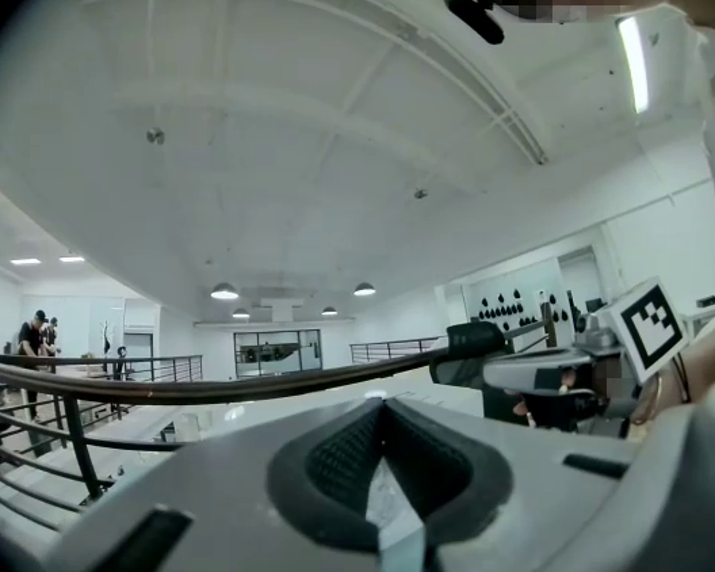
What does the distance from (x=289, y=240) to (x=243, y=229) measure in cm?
105.3

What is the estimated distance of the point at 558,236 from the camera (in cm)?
230.1

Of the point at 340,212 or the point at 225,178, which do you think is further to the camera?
the point at 340,212

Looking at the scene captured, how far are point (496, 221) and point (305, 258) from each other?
4.636m

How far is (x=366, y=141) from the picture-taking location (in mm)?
2413

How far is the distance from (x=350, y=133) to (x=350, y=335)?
6.027 m

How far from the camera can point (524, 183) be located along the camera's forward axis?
105.95 inches

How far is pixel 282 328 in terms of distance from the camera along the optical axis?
7.071 meters

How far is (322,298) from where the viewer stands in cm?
746.8

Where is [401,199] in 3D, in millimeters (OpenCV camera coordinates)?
(824, -1689, 3758)

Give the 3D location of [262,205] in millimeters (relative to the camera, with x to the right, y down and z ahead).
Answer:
(-1757, -1462, 3516)

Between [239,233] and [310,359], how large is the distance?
464.7cm

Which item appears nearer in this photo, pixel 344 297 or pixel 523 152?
pixel 523 152

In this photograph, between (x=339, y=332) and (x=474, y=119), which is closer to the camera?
(x=474, y=119)

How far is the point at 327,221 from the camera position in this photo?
4.237 meters

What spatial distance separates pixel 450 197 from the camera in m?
3.705

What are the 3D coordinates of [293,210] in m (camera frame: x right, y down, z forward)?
(-1.244, -1.431, 3.784)

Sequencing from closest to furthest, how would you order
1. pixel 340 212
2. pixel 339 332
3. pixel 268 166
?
pixel 268 166 → pixel 340 212 → pixel 339 332

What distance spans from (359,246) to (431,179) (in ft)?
8.242

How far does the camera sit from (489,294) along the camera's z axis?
16.967ft

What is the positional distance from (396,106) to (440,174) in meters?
1.378

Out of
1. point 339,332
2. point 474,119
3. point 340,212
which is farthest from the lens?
point 339,332

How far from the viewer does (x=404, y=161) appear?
9.456 ft
